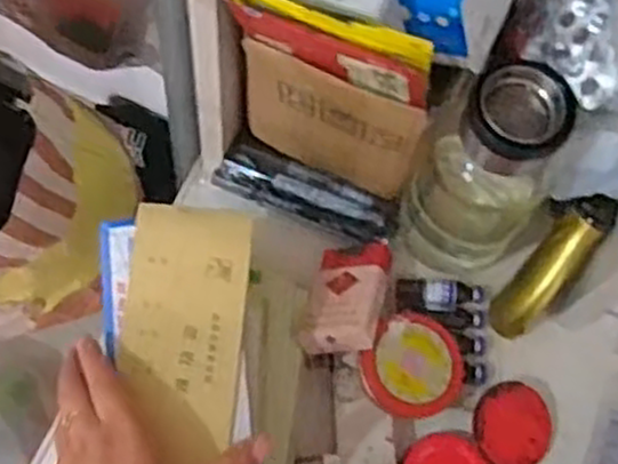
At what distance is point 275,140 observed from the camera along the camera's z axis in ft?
2.098

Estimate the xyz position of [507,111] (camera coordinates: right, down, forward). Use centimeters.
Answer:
(12.5, -7.6, 56.3)

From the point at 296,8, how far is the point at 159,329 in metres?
0.217

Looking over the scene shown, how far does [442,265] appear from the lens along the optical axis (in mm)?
671

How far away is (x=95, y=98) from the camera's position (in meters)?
1.392

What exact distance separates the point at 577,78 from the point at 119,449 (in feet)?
1.129

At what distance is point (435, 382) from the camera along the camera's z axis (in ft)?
2.072

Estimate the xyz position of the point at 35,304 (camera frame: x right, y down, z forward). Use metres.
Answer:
(-0.234, 0.062, 0.751)

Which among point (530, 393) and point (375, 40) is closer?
point (375, 40)

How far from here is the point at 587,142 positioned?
0.584m

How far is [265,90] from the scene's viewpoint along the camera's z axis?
0.587m

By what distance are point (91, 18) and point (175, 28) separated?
24.1 cm

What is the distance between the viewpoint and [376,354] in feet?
2.063

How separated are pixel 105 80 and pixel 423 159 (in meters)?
0.912

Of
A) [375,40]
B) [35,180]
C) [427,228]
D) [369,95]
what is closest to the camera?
[375,40]

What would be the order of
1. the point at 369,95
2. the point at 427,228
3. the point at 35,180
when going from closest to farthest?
1. the point at 369,95
2. the point at 35,180
3. the point at 427,228

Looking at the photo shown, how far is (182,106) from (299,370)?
207 mm

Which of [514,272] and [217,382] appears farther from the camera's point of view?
[514,272]

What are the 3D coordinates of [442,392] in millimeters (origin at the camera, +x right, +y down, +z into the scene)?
(94, 113, 629)

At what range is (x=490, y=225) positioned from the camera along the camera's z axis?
637mm

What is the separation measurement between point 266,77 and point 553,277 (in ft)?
0.819

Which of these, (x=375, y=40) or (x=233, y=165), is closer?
(x=375, y=40)

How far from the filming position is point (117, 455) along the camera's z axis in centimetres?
46.5
